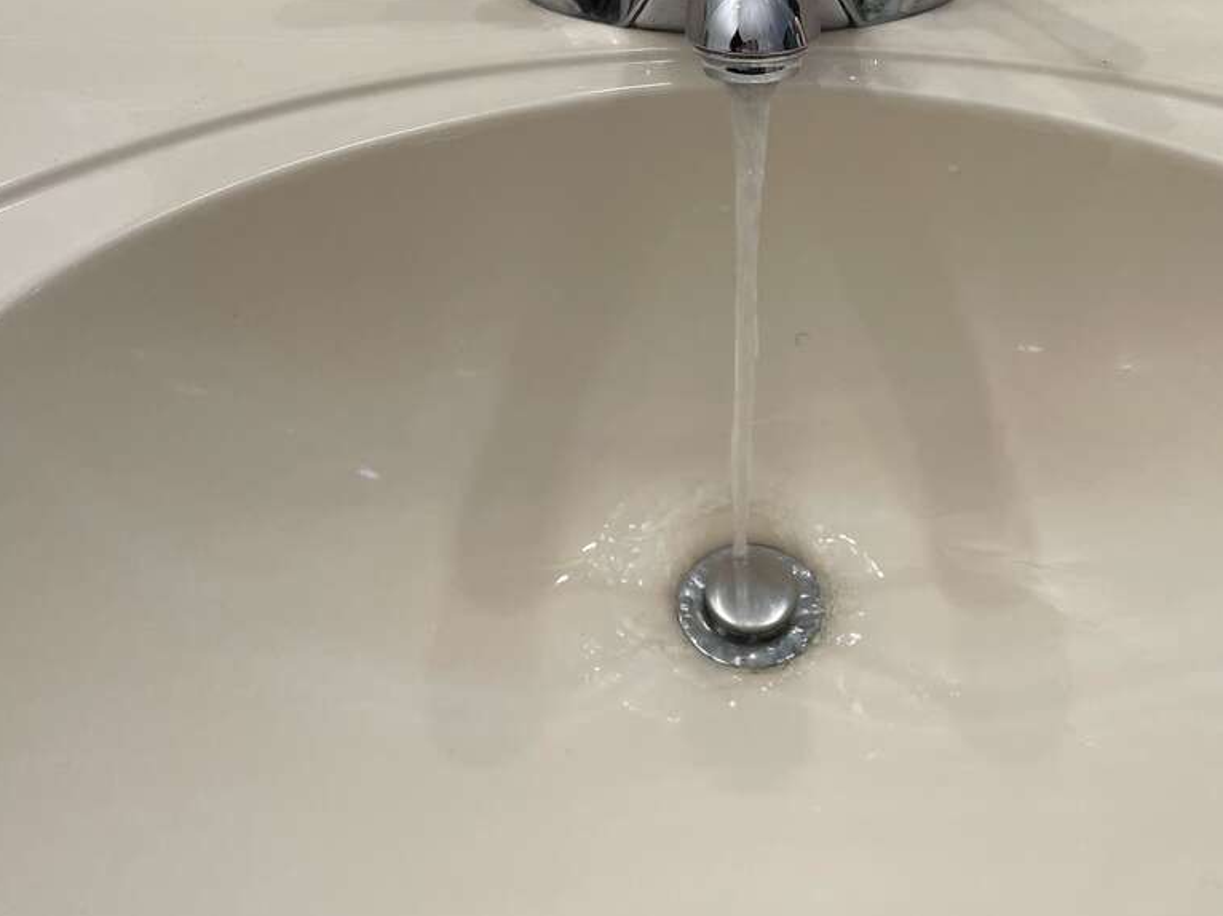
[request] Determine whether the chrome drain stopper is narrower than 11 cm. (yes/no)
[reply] Yes.
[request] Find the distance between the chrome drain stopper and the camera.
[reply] 79.3 cm.
